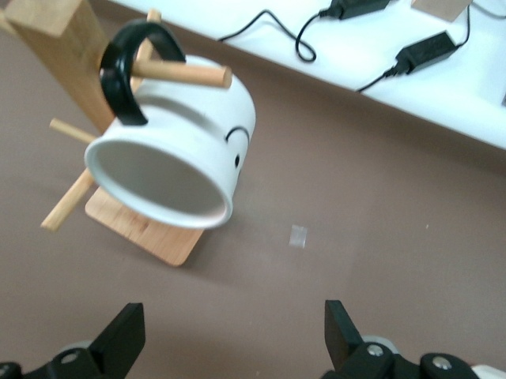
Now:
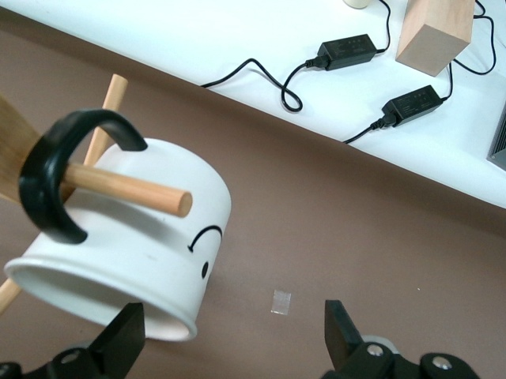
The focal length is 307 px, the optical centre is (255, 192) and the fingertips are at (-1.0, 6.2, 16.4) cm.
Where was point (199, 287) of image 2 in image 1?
[233, 173]
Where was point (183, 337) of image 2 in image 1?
[219, 221]
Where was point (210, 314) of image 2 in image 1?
[234, 245]
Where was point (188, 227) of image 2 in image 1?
[223, 123]
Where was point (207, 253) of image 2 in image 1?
[238, 147]
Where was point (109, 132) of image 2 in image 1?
[155, 44]
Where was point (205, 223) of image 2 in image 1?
[236, 123]
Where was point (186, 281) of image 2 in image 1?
[224, 162]
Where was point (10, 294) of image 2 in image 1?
[79, 192]
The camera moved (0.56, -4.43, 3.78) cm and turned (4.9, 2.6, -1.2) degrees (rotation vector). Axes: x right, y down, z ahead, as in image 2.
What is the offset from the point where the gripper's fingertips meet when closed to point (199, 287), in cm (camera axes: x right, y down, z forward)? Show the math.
Match in image 1: (233, 173)
Lens distortion: small
With the camera's turn undone = (233, 173) rotated by (-4.9, -2.6, 1.2) degrees = (219, 199)
Disparity in y = 199 - 287 = -88 px
Pixels from centre = 199 - 192 = 7 px
Depth = (focal length * move down - pixels from centre * move ahead) / disparity = (307 * (-4.43) - 7 * 3.78) / (-88) = (-1360.01 - 26.46) / (-88) = -1386.47 / (-88) = 15.8 cm
Right of the camera = (x - centre x) * depth / focal length = (199 - 255) * 15.8 / 307 = -2.9 cm
Down from the camera = (y - centre y) * depth / focal length = (287 - 192) * 15.8 / 307 = 4.9 cm
Offset = (right, down, depth) - fingertips = (-2.9, 4.9, 15.8) - (-1.0, 6.2, 16.4) = (-1.9, -1.3, -0.6) cm
Would the fingertips close on that exact spot? maybe
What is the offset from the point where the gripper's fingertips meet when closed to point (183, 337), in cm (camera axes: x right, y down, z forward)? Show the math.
Match in image 1: (219, 221)
Lens distortion: small
With the camera's turn undone = (219, 221) rotated by (-4.9, -2.6, 1.2) degrees = (203, 247)
Disparity in y = 247 - 337 = -90 px
Pixels from centre = 247 - 192 = 55 px
Depth = (focal length * move down - pixels from centre * move ahead) / disparity = (307 * (-4.43) - 55 * 3.78) / (-90) = (-1360.01 - 207.9) / (-90) = -1567.91 / (-90) = 17.4 cm
Right of the camera = (x - centre x) * depth / focal length = (183 - 255) * 17.4 / 307 = -4.1 cm
Down from the camera = (y - centre y) * depth / focal length = (337 - 192) * 17.4 / 307 = 8.2 cm
Offset = (right, down, depth) - fingertips = (-4.1, 8.2, 17.4) - (-1.0, 6.2, 16.4) = (-3.1, 2.0, 1.0) cm
Would the fingertips close on that exact spot? no
